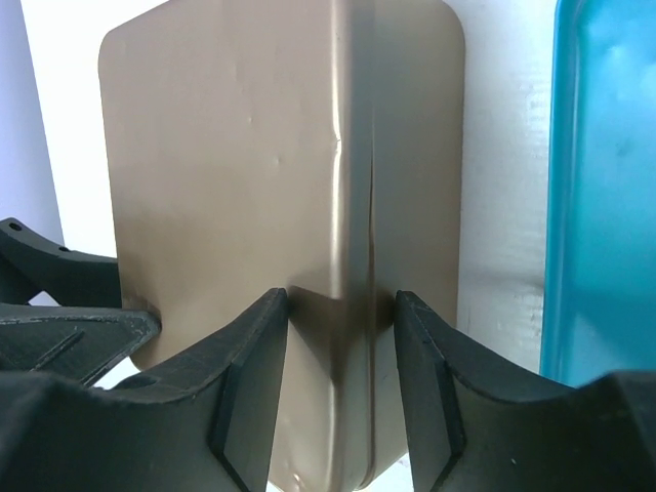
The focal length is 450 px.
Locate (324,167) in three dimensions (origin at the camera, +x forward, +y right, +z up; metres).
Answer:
(0.129, -0.001, 0.023)

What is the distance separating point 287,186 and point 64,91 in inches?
18.95

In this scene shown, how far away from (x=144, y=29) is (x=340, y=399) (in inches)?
6.78

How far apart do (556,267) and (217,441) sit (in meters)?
0.123

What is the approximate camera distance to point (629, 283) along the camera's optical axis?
0.430ft

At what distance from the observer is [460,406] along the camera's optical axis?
6.5 centimetres

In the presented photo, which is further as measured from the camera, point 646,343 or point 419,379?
point 646,343

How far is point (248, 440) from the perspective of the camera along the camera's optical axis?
0.283 ft

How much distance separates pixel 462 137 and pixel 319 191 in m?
0.065

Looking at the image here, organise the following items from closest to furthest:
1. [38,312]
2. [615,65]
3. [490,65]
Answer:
[615,65] → [490,65] → [38,312]

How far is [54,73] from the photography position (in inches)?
20.22

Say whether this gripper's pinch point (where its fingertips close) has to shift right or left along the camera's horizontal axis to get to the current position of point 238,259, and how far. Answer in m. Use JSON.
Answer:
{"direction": "left", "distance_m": 0.037}

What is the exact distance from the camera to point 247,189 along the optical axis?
0.512ft

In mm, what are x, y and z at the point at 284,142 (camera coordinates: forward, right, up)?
(139, -13, 32)

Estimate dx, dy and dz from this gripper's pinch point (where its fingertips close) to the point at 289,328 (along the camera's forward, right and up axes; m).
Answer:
(0.001, -0.017, -0.010)

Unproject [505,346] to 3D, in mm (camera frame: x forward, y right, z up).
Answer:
(167, 68, -39)

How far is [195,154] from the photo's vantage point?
0.177 metres

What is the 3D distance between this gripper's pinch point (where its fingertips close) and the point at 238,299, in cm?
4.4

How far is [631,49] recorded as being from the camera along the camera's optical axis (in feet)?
0.394

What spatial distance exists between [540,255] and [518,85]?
58mm

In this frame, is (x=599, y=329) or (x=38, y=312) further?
(x=38, y=312)

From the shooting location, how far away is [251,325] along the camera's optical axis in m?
0.109

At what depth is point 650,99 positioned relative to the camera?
119 millimetres

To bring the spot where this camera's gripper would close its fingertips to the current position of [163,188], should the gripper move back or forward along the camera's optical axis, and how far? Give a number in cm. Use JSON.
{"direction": "forward", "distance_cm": 5.2}

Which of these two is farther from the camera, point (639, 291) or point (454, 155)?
point (454, 155)

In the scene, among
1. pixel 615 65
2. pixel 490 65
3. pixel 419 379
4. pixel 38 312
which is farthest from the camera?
pixel 38 312

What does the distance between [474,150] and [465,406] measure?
0.392 ft
